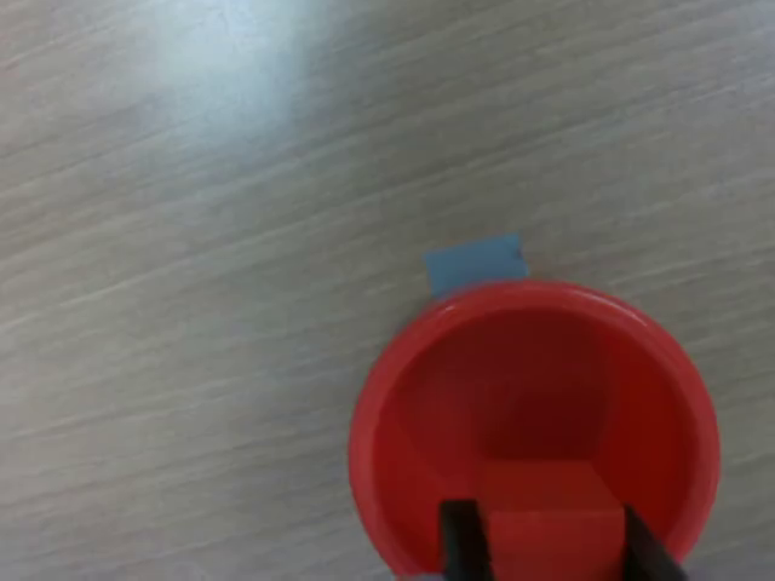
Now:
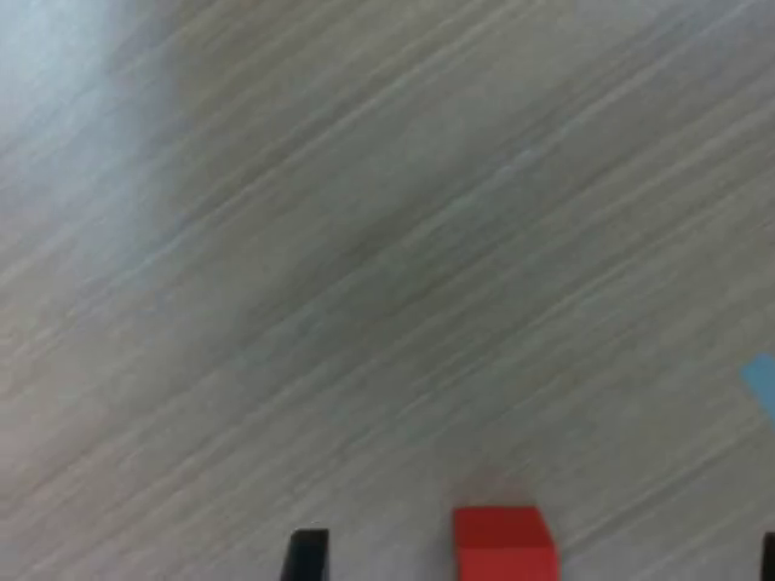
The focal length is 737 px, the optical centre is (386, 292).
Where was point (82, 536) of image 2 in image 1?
[600, 33]
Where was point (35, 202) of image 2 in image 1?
out of view
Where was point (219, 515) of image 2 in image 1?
[727, 53]
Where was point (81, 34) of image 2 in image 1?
out of view
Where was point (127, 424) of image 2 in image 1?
out of view
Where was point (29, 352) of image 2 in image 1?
out of view
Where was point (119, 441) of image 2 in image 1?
out of view
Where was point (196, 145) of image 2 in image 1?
out of view
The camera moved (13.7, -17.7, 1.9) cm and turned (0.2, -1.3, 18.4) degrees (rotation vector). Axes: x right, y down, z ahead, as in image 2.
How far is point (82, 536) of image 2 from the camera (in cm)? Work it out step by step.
In image 1: (600, 33)
Lens distortion: small
Corrected for the turn = (600, 33) rotated by (-0.2, 1.3, -18.4) degrees = (525, -23)
Disparity in y = -23 − 536 = -559 px
Pixels from centre = -23 − 292 = -315 px
Depth = (focal length × move down − pixels from centre × move ahead) / disparity = (737 × (-17.7) − (-315) × 1.9) / (-559) = (-13044.9 − (-598.5)) / (-559) = -12446.4 / (-559) = 22.3 cm
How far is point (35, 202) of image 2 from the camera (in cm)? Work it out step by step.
In image 1: out of view, so can't triangulate
Depth ≈ 21.2 cm
